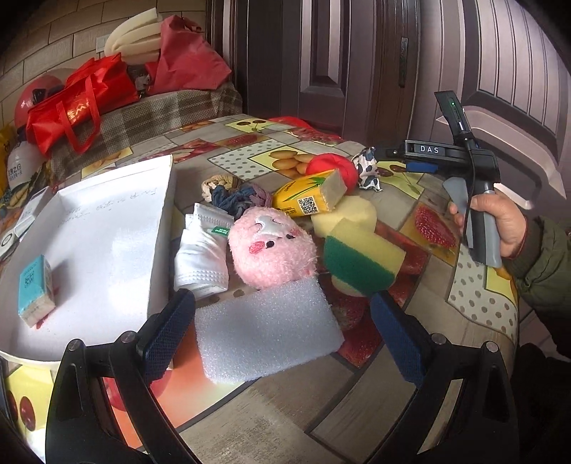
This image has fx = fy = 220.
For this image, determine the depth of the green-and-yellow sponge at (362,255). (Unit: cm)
The green-and-yellow sponge at (362,255) has a depth from the camera of 14.3 centimeters.
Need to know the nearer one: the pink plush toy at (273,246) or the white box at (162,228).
In the comparison between the pink plush toy at (273,246) and the white box at (162,228), the closer to the camera is the pink plush toy.
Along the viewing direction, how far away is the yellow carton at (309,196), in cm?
The yellow carton at (309,196) lies at roughly 19.4 centimeters from the camera.
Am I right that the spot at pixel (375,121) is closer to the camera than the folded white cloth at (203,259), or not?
nope
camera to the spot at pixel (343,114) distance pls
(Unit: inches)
Along the camera's viewing axis, the spot at pixel (343,114) is 27.1 inches out.
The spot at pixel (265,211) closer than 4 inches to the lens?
nope
